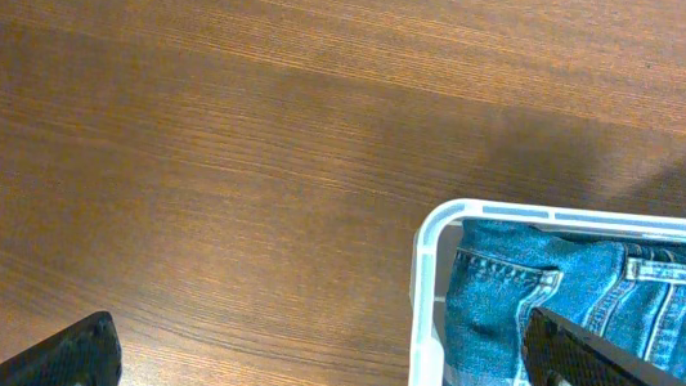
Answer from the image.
Determine whether the point at column 586, row 229 or the point at column 43, row 18 is closer to the camera. Answer in a sentence.
It's the point at column 586, row 229.
Pick the nearer of the point at column 666, row 358 and the point at column 290, row 337. Answer in a sentence.
The point at column 666, row 358 sits closer.
Depth estimate for the point at column 332, row 323, please. No need to be exact. Tell me briefly.
Close to 385 mm.
Find the real distance, not the image one, between the point at column 666, row 358 and the point at column 290, row 337. No need to be exact. Answer in a sentence.
They're about 280 mm apart.
what is distance of the point at column 206, row 75 to the camera
No need to be exact. Answer in a sentence.
It's roughly 392 mm from the lens.
